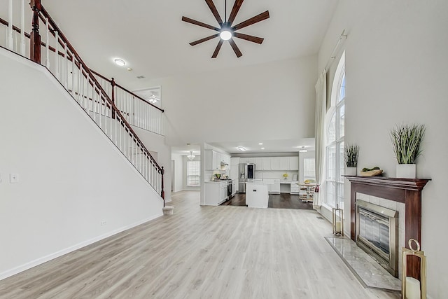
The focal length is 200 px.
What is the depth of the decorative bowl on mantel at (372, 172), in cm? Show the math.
Edge pixels: (360, 174), (383, 171)
Physical size ≈ 29.4 cm
Size in the image = √((383 - 360)² + (174 - 171)²) = 23 px
Distance from the camera = focal length × physical size / size in the image = 200 × 29.4 / 23 = 255.7 cm
